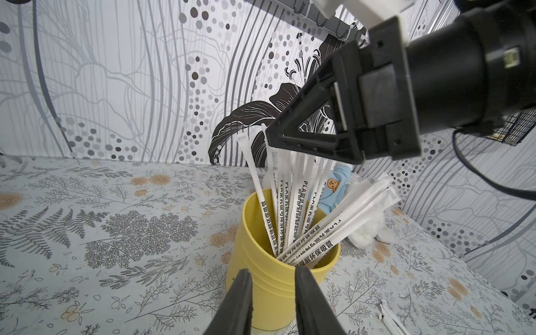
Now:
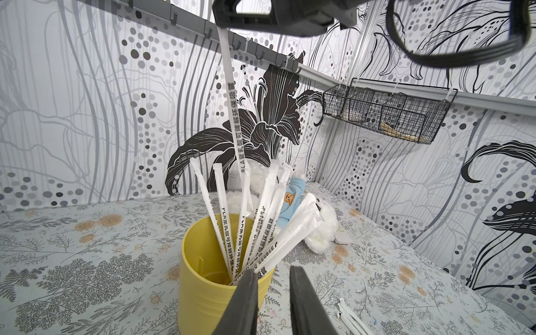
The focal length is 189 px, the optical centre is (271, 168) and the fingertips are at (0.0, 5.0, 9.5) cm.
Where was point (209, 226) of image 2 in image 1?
[256, 201]
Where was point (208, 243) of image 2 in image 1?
[256, 217]
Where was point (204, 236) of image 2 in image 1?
[254, 210]
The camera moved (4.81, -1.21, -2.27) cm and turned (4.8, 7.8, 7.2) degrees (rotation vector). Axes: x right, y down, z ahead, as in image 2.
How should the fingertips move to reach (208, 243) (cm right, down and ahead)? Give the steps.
Match in image 1: (256, 217)
Lens distortion: small
Without the rotation = (256, 217) rotated by (-4.8, -7.8, -7.2) degrees = (237, 239)
Shift in x = 237 - 208 = 29 px
Pixels from centre = 237 - 271 = -34 px
Depth = (focal length * move right - pixels from centre * move ahead) / shift = (189 * 4.81 - (-34) * (-2.27)) / 29 = (909.09 - 77.18) / 29 = 831.91 / 29 = 28.7 cm
Right of the camera ~ -9.6 cm
Down from the camera ~ 10.7 cm
From the fingertips = (right, down, depth) - fingertips = (-9.6, 10.7, 28.7) - (0.0, 5.0, 9.5) = (-9.6, 5.7, 19.2) cm
If I closed now, would that point be between the fingertips? no
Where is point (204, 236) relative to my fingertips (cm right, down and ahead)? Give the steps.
Match in image 1: (254, 210)
Lens distortion: small
Without the rotation = (254, 210) rotated by (-4.8, -7.8, -7.2) degrees = (234, 232)
Shift in x = 234 - 204 = 30 px
Pixels from centre = 234 - 271 = -37 px
Depth = (focal length * move right - pixels from centre * move ahead) / shift = (189 * 4.81 - (-37) * (-2.27)) / 30 = (909.09 - 83.99) / 30 = 825.1 / 30 = 27.5 cm
Right of the camera ~ -9.7 cm
Down from the camera ~ 9.3 cm
From the fingertips = (right, down, depth) - fingertips = (-9.7, 9.3, 27.5) - (0.0, 5.0, 9.5) = (-9.7, 4.3, 18.0) cm
If I closed now, would that point be between the fingertips? no
